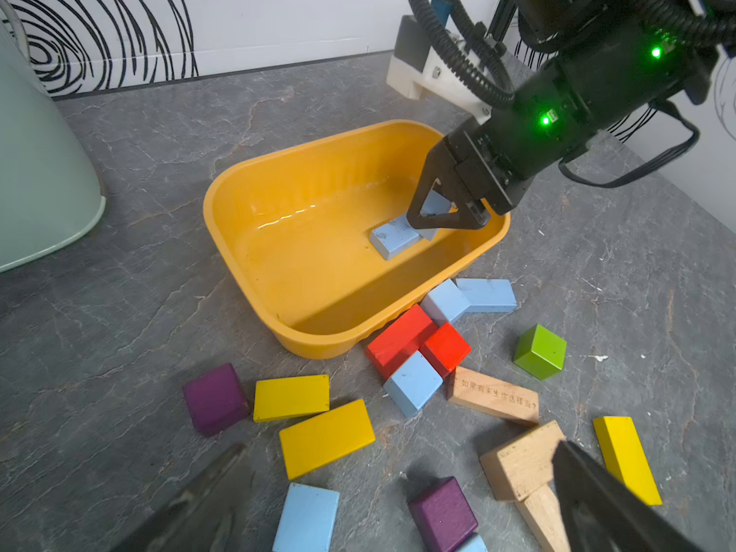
<question>Relative to the photo, should the blue block at pixel column 309, row 510 be pushed down or up so it arrives at the yellow bin at pixel column 296, row 205?</question>
<answer>up</answer>
<question>To land on the cube at pixel column 216, row 402, should the blue block at pixel column 309, row 510 move up or down on screen?</question>
<answer>up</answer>
<question>Which way — right or left — should the gripper move to back off from the yellow bin at pixel column 296, row 205?</question>
<answer>right</answer>
<question>Which way — right or left — should the gripper move to line up with the blue block at pixel column 309, row 510?</question>
<answer>left</answer>
<question>Tell me if the gripper is on the right or left side of the cube at pixel column 216, row 402 as shown in the photo.</question>
<answer>right</answer>
<question>If the robot picked up the blue block at pixel column 309, row 510 and carried it to the yellow bin at pixel column 296, row 205, would that object end up farther from the camera or closer to it than where it started?</question>
<answer>farther</answer>
<question>The yellow bin at pixel column 296, row 205 is where the cube at pixel column 216, row 402 needs to go. Does it have to move closer to the camera or farther from the camera?</question>
<answer>farther</answer>
